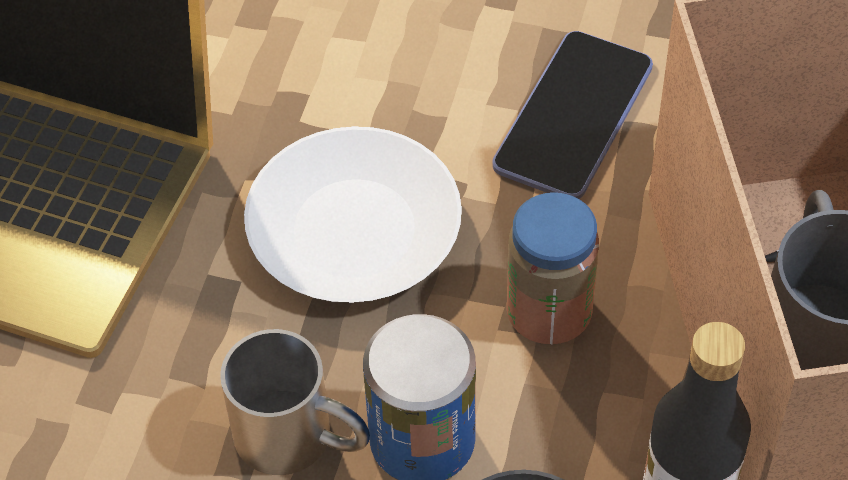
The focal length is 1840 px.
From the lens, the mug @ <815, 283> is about 1.26 m away.
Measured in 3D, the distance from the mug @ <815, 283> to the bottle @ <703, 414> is 0.21 m.
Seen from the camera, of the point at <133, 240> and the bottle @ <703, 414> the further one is the point at <133, 240>.
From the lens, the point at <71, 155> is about 1.43 m away.
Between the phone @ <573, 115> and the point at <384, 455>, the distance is 0.34 m.
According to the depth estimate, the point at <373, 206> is 1.40 m from the camera.
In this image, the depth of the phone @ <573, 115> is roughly 1.44 m.
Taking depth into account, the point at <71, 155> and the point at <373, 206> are 0.24 m apart.
